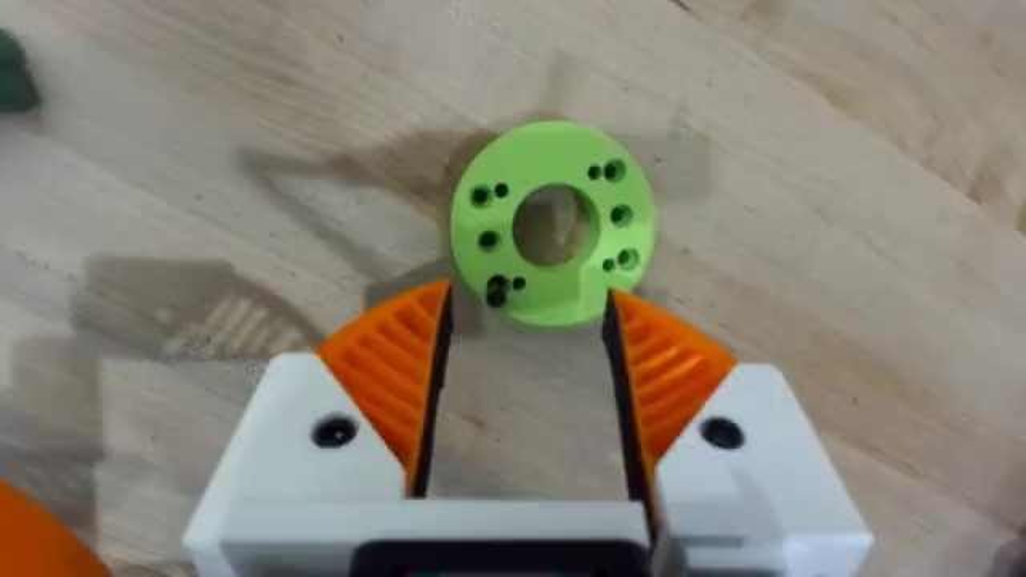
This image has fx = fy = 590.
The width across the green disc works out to 0.086 m.
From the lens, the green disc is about 0.243 m away.
